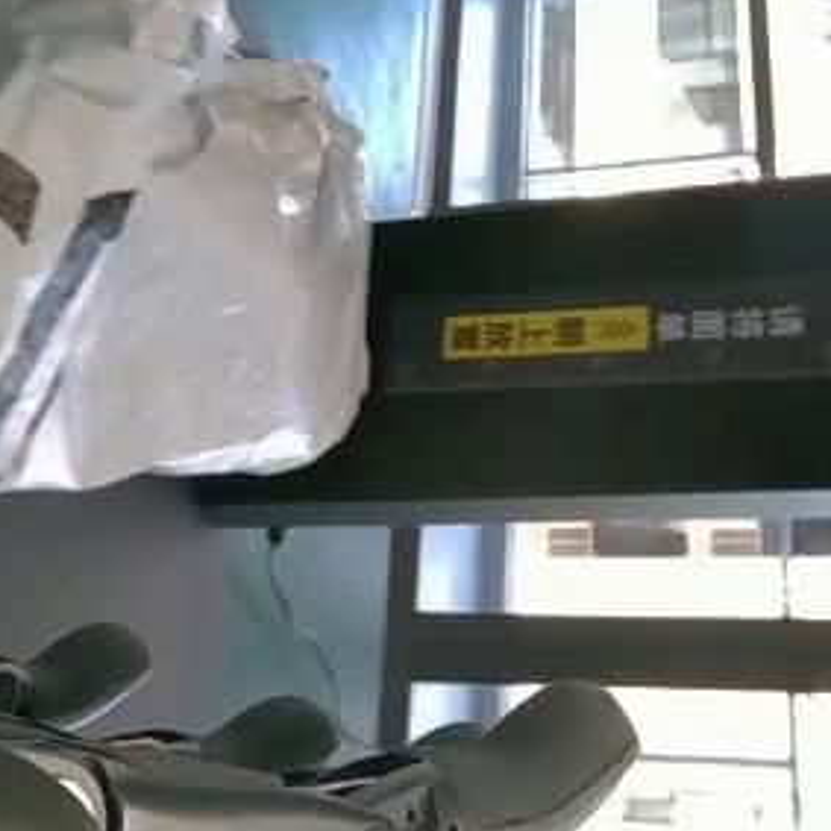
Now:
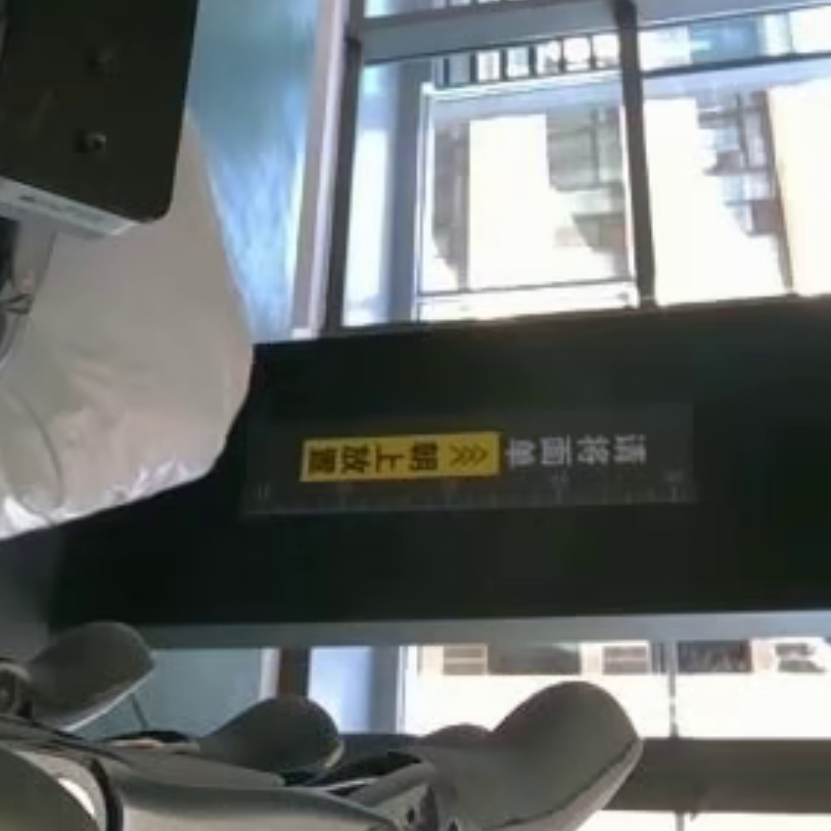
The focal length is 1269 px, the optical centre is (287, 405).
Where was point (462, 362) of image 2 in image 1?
[603, 234]
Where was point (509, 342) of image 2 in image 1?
[649, 213]
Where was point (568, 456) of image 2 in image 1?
[720, 330]
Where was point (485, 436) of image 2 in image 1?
[634, 310]
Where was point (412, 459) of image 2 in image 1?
[558, 335]
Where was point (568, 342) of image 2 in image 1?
[713, 212]
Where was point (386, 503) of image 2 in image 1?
[532, 379]
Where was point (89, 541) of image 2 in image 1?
hidden
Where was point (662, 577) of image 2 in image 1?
[819, 452]
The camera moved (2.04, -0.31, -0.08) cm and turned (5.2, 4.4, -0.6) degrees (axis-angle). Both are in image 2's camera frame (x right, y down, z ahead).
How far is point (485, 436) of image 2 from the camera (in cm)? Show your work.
Same point in image 1: (634, 310)
Lens distortion: small
Corrected for the turn = (634, 310) rotated by (-5.2, -4.4, 0.6) degrees = (531, 429)
Shift in x = 531 - 485 = 46 px
Pixels from centre = 531 - 287 = 244 px
Depth = (focal length * move right - pixels from centre * move ahead) / shift = (1269 * 2.04 - 244 * (-0.08)) / 46 = (2588.76 - (-19.52)) / 46 = 2608.28 / 46 = 56.7 cm
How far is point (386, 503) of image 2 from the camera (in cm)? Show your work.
Same point in image 1: (532, 379)
Lens distortion: small
Corrected for the turn = (532, 379) rotated by (-5.2, -4.4, 0.6) degrees = (432, 496)
Shift in x = 432 - 386 = 46 px
Pixels from centre = 432 - 287 = 145 px
Depth = (focal length * move right - pixels from centre * move ahead) / shift = (1269 * 2.04 - 145 * (-0.08)) / 46 = (2588.76 - (-11.6)) / 46 = 2600.36 / 46 = 56.5 cm
